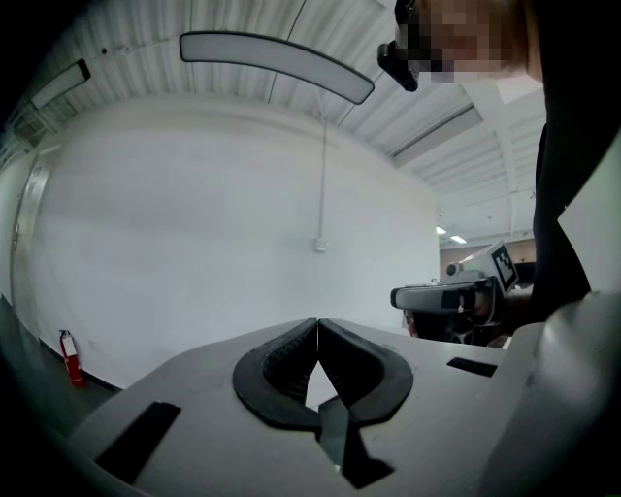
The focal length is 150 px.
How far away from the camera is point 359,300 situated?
1.110 metres

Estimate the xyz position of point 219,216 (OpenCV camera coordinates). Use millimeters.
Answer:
(-576, -193, 809)

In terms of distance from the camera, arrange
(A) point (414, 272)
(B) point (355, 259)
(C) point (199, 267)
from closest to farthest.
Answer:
(C) point (199, 267) < (B) point (355, 259) < (A) point (414, 272)

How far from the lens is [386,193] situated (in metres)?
1.392

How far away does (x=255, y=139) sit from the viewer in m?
0.936

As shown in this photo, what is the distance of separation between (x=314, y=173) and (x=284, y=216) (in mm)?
452

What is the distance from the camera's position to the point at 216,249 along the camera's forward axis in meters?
0.787

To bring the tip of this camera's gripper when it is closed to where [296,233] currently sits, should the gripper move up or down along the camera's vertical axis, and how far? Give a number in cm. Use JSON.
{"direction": "up", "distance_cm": 15.2}

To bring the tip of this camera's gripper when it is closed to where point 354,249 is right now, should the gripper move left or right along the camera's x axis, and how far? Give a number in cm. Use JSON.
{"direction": "right", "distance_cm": 32.4}

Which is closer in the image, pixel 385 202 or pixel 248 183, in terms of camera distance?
pixel 248 183

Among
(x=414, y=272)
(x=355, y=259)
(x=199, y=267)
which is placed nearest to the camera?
(x=199, y=267)

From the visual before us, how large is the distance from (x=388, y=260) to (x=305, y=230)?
0.847 m

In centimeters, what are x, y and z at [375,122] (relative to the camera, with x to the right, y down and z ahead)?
(64.8, -129.0, 116.7)

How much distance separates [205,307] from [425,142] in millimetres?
2500

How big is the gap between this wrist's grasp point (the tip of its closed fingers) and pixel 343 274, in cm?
100.5

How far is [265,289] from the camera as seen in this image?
0.864 meters

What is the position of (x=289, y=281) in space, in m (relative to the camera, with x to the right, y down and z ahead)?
(-0.150, 0.219, 0.923)

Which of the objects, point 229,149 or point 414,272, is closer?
point 229,149

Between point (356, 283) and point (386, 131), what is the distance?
1.624 m

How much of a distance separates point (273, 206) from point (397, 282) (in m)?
1.313

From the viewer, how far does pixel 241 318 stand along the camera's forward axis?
31.07 inches

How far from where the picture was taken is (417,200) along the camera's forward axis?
1659 mm

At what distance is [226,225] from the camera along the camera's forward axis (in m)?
0.821

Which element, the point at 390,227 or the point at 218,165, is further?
the point at 390,227

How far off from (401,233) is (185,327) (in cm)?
196.7

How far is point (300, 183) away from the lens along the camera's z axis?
40.45 inches

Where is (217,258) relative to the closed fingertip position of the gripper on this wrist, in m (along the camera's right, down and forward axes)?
(-0.574, 0.010, 0.674)
